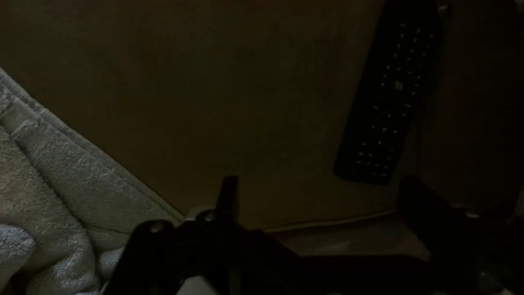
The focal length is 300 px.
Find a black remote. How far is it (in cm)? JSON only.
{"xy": [403, 54], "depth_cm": 24.1}
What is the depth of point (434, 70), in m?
0.266
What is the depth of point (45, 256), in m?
0.282
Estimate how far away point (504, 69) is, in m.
0.263
